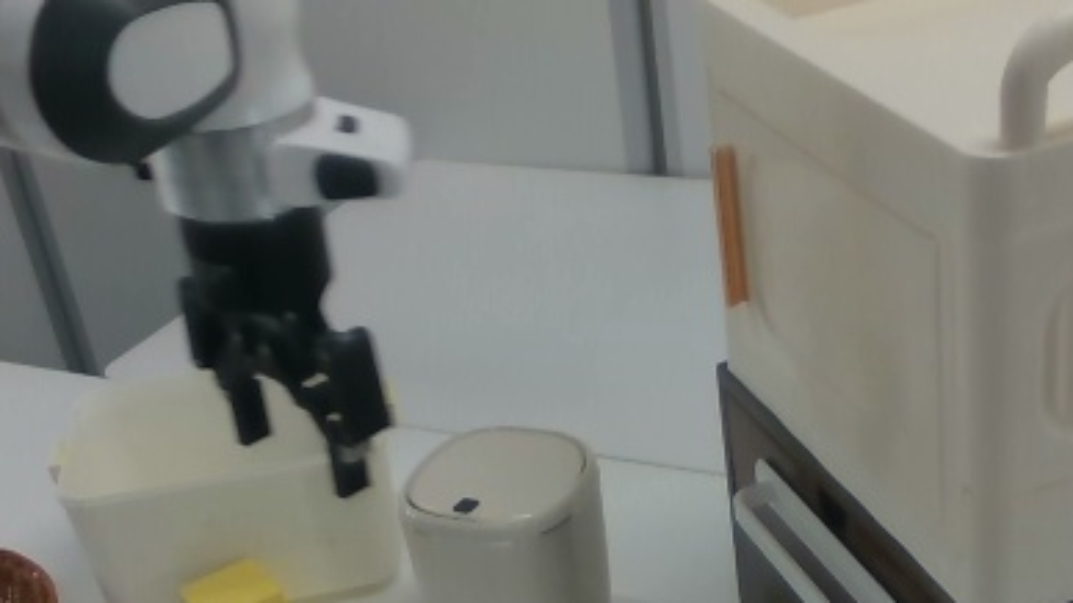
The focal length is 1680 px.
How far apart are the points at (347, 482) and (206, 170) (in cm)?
19.1
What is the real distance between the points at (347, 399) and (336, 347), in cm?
2.9
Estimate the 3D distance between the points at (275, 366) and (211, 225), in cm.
8.3
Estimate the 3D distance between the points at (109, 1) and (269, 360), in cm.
23.2
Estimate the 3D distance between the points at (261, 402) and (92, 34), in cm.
30.9
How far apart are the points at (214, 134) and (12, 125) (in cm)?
10.5
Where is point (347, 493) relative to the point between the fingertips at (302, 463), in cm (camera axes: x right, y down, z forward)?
3.1, 1.9, -3.4
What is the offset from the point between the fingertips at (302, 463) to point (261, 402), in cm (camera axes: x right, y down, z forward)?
-2.8, -3.7, 1.8
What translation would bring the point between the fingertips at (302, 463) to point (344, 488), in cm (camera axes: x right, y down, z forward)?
3.0, 1.6, -3.7
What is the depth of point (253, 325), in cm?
91.8
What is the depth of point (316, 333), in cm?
89.1
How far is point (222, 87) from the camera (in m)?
0.781
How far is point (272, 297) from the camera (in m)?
0.877
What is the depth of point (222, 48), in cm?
76.8
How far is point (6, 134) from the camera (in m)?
0.755
